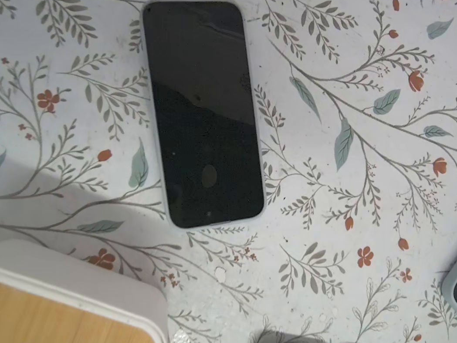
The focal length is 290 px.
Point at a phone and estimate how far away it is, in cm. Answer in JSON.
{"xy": [199, 73], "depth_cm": 19.9}
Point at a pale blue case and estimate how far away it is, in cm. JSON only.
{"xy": [449, 283], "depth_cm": 25.4}
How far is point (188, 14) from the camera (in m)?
0.196
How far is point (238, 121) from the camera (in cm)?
20.6
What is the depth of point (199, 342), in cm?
21.8
